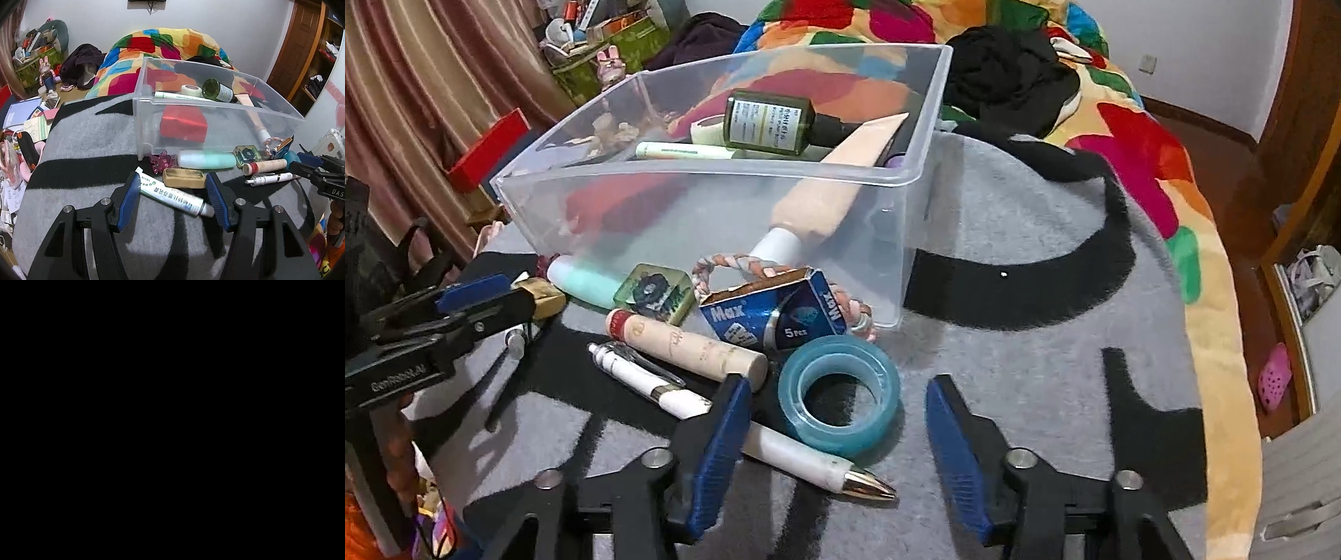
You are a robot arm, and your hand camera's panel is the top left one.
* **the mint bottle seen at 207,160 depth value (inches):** 5.7
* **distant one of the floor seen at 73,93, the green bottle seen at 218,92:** floor
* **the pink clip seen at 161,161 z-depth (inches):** 5.6
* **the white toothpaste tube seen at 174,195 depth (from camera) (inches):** 4.5
